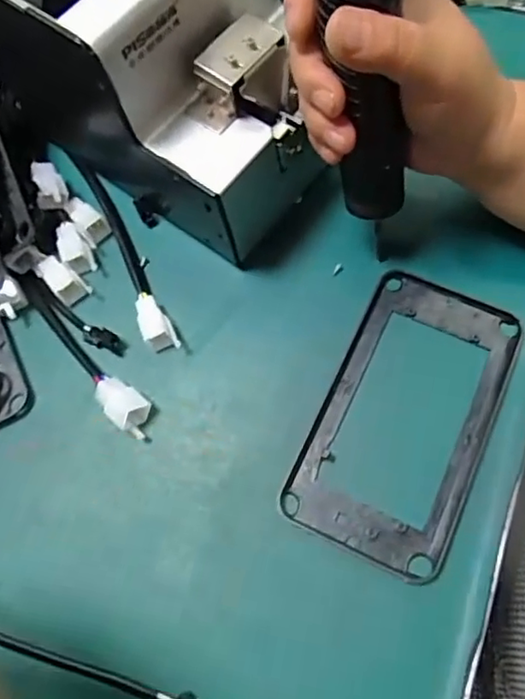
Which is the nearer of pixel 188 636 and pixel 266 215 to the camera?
pixel 188 636

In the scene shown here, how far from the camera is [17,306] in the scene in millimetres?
383

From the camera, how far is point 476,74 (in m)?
0.260

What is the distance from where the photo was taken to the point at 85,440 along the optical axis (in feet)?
1.176

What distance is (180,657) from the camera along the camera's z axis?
31.3 cm

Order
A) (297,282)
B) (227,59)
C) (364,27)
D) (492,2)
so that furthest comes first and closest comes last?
1. (492,2)
2. (297,282)
3. (227,59)
4. (364,27)

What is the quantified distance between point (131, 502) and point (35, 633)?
74 mm

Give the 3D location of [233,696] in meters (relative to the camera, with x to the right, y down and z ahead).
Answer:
(-0.013, 0.164, 0.307)

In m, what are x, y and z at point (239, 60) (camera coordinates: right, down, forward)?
(-0.011, -0.145, 0.301)

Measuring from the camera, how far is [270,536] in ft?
1.088

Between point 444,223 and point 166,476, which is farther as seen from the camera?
point 444,223

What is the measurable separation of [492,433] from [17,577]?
263 mm

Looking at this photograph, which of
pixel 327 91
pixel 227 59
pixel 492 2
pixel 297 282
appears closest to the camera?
pixel 327 91

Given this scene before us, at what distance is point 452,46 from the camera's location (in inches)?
9.86

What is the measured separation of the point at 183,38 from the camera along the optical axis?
0.312m

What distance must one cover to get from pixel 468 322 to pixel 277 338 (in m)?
0.113

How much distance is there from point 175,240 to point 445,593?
0.836 feet

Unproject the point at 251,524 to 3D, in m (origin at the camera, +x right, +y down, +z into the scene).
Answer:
(-0.005, 0.091, 0.333)

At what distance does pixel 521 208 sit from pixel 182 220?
205 millimetres

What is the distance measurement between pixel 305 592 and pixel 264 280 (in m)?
0.176

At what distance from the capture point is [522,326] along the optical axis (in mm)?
342

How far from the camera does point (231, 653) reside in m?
0.314

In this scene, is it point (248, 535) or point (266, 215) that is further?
point (266, 215)
